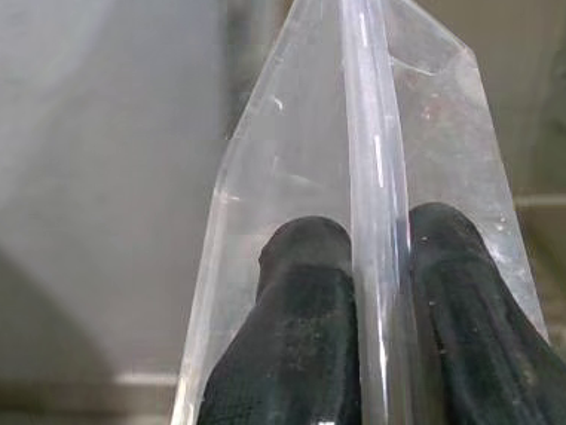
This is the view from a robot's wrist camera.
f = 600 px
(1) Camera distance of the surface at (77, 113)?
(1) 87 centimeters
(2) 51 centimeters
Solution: (1) 87 centimeters
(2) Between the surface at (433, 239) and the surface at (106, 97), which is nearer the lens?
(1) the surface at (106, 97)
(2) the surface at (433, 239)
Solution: (2) the surface at (433, 239)
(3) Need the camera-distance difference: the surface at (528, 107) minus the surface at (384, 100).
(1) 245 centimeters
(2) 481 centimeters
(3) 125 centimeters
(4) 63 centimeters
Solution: (4) 63 centimeters
